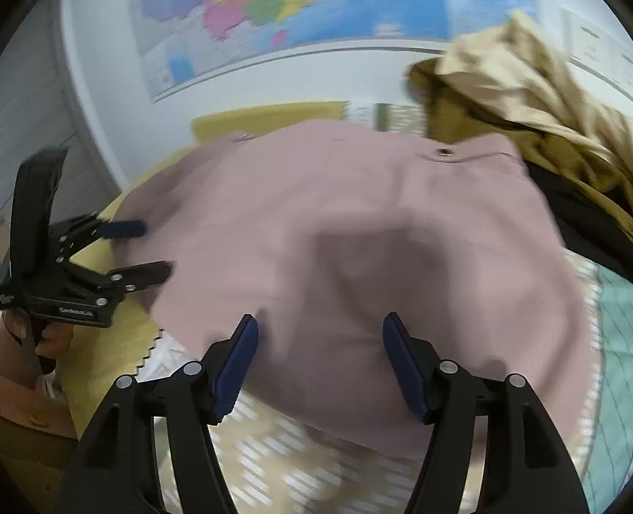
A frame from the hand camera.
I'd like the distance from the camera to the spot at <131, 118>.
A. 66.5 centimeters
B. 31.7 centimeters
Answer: A
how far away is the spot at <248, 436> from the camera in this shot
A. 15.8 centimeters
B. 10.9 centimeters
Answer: B
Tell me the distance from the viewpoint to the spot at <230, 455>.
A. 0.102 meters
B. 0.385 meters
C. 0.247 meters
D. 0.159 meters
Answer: A
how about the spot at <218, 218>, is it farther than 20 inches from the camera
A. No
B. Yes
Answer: A
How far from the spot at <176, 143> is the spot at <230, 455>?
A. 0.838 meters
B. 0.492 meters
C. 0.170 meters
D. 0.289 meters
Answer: A
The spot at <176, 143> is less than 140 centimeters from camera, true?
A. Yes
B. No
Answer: A
